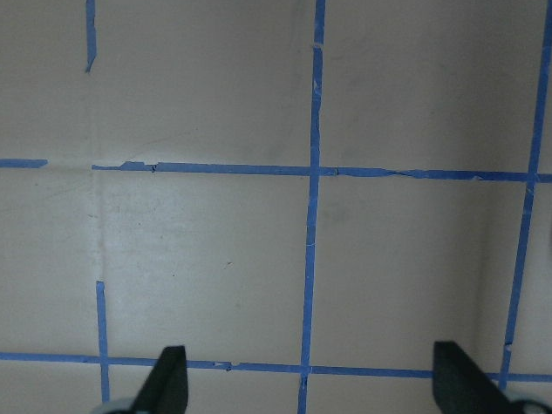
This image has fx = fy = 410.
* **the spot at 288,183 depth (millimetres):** 452
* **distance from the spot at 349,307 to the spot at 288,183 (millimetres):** 162
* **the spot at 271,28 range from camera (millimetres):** 425
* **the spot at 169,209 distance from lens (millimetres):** 462
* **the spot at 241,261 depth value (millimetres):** 469
